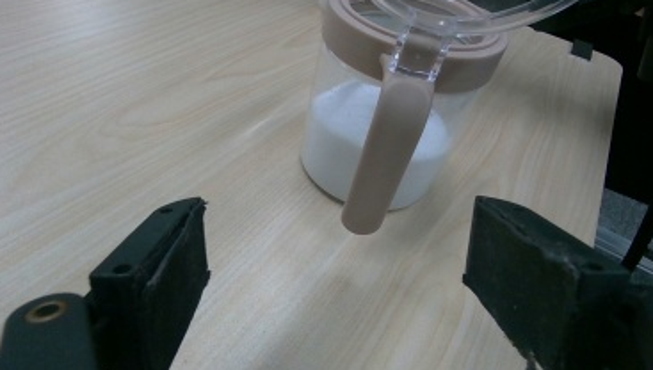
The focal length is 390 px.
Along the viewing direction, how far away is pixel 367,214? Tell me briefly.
Pixel 367,214 appears at a camera distance of 16.1 centimeters.
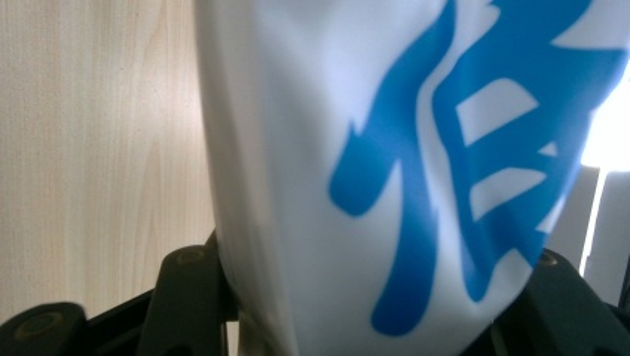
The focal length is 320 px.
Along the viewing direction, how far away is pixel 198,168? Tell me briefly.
Pixel 198,168 appears at a camera distance of 26.9 centimeters.
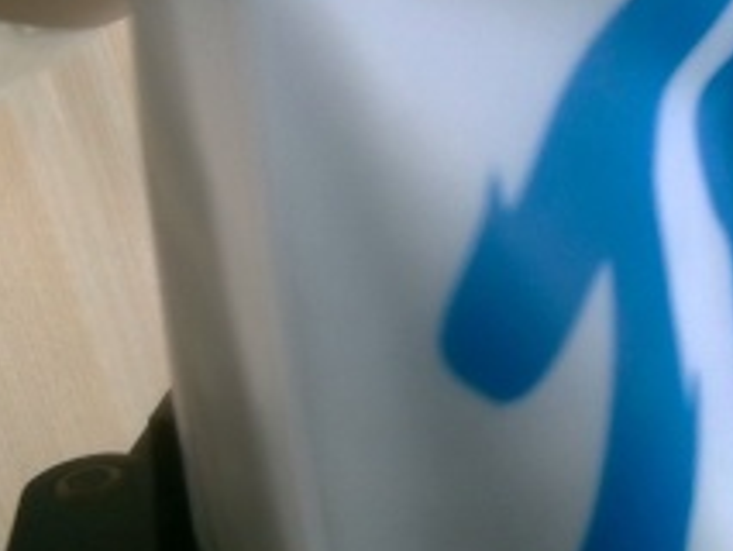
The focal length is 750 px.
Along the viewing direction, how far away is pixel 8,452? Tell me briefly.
Pixel 8,452 appears at a camera distance of 15.1 centimeters.
